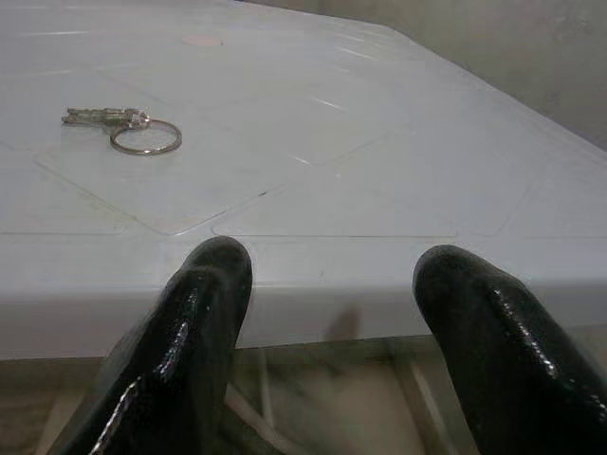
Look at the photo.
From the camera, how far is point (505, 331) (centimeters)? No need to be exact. 7 centimeters
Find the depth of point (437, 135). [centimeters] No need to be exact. 34 centimeters
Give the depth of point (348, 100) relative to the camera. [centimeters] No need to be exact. 38 centimeters
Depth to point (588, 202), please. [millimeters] 278 millimeters
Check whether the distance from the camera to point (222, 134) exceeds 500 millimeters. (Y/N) N
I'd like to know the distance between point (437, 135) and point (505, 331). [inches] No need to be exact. 12 inches
